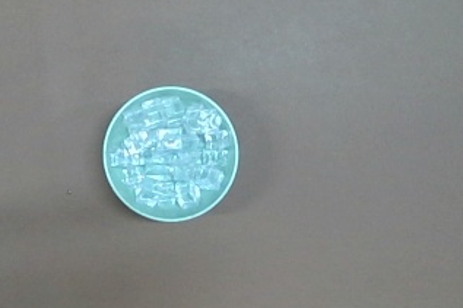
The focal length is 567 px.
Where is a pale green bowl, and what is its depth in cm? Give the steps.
Location: (171, 154)
Opposite edges: (102, 154), (238, 154)
Apparent size = 238 - 102 = 136 px
True size ≈ 13.6 cm
Depth = focal length · true size / apparent size = 567 · 13.6 / 136 = 56.7 cm
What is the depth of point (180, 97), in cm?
56.7
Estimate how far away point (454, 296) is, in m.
0.637
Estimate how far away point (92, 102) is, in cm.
60.8
